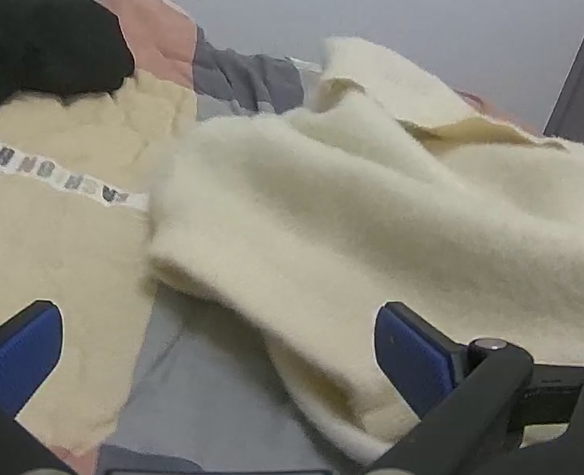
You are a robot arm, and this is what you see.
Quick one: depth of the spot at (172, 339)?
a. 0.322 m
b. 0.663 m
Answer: a
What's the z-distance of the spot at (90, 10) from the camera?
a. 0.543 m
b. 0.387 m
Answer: a
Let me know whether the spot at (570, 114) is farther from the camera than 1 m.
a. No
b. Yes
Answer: b
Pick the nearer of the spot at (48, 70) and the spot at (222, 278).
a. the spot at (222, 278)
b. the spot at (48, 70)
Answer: a
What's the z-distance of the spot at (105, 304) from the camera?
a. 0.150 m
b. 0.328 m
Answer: b
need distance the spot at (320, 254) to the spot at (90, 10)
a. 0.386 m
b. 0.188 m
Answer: a
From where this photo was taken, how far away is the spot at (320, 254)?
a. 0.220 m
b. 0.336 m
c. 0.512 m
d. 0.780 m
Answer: b
